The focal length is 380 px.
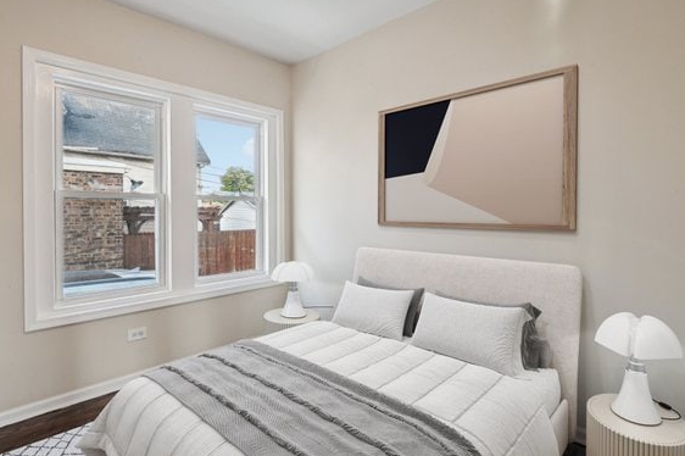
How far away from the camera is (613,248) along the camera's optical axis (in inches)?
84.8

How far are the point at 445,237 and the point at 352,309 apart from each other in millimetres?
884

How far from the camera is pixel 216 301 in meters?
3.57

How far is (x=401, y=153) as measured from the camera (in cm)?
313

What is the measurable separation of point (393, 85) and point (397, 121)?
1.02 ft

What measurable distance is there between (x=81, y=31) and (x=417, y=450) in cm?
337

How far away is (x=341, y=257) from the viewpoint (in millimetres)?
3660

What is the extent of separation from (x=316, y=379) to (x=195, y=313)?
194cm

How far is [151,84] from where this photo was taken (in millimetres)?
3067

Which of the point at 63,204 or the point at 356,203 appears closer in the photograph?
the point at 63,204

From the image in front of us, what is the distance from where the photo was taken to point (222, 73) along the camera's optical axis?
353 centimetres

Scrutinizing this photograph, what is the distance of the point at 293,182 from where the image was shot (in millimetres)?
4164

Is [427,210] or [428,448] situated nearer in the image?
[428,448]

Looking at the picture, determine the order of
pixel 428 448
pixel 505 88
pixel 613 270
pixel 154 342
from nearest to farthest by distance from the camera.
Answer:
pixel 428 448 → pixel 613 270 → pixel 505 88 → pixel 154 342

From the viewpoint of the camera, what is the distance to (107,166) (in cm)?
299

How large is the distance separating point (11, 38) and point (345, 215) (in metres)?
2.71

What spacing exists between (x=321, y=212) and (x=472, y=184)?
1619 mm

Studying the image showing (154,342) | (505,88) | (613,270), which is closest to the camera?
(613,270)

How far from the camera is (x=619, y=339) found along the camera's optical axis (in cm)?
174

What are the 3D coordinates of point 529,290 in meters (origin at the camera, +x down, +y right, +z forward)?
(0.39, 1.15, 2.35)

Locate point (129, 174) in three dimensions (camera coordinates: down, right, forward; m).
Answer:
(-0.44, -1.76, 3.11)

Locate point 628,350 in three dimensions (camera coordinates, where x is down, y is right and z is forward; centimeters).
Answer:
(55, 128, 172)

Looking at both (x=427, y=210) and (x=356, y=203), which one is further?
(x=356, y=203)
